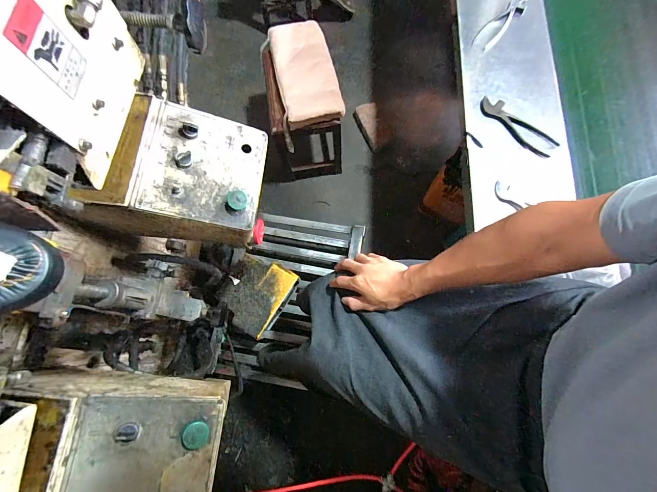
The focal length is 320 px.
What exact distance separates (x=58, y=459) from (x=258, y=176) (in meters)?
0.57

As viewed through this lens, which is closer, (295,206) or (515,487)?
(515,487)

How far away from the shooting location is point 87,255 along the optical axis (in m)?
0.74

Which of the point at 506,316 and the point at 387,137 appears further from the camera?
the point at 387,137

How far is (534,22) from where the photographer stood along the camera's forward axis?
2.821ft

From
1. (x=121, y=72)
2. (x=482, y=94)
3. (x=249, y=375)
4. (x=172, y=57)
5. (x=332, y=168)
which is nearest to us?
(x=121, y=72)

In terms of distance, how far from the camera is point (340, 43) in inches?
67.68

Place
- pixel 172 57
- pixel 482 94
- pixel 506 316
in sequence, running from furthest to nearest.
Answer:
pixel 482 94 > pixel 172 57 > pixel 506 316

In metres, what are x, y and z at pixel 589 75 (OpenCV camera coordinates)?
(0.700, -0.457, 0.858)

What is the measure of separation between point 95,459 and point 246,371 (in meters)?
0.59

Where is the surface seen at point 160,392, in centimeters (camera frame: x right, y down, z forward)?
(-29.0, 25.4, 55.4)

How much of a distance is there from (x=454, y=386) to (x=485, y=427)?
2.59 inches

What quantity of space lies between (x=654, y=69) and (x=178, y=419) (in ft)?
4.57

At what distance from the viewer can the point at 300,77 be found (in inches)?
44.69

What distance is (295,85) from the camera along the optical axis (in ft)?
3.68

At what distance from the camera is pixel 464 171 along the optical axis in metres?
1.14

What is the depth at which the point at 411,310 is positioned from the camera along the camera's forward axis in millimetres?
576

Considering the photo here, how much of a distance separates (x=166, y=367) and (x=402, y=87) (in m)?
1.68

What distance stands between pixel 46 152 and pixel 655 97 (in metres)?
1.27

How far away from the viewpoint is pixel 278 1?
5.289ft

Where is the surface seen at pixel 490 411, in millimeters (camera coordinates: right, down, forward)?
(246, 252, 486)

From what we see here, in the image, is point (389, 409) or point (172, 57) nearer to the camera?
point (389, 409)

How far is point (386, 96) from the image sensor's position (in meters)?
1.73
